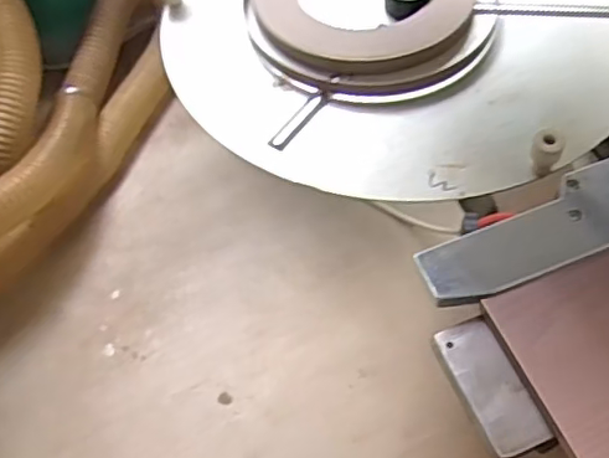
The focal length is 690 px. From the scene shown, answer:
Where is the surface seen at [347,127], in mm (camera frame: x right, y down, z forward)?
(56, -127, 874)

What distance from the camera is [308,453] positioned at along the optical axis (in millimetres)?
1533

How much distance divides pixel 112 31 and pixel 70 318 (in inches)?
36.34

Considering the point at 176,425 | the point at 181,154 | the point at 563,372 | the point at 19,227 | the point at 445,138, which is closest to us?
the point at 563,372

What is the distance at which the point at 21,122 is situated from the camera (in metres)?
1.83

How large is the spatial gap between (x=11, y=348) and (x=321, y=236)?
796mm

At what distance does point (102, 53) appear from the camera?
2.17m

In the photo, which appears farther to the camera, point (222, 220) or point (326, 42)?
point (222, 220)

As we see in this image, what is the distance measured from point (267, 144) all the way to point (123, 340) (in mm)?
1012

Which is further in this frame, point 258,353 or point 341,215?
point 341,215

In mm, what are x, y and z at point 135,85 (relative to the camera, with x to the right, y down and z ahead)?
(-490, -422, 2145)

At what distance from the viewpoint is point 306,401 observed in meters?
1.59

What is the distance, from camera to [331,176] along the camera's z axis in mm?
829

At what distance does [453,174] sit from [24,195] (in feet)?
4.21

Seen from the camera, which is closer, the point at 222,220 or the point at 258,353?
the point at 258,353

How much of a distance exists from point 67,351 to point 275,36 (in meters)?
1.08

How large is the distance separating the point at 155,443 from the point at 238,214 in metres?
0.64

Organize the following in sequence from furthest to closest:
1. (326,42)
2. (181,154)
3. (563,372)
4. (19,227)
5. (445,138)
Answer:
1. (181,154)
2. (19,227)
3. (326,42)
4. (445,138)
5. (563,372)

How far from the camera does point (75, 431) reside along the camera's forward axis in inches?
63.45

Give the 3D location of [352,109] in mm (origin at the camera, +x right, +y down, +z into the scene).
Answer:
(63, -151, 888)

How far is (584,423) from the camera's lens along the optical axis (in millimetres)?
568

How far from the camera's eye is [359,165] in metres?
0.84

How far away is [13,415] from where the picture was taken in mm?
1643
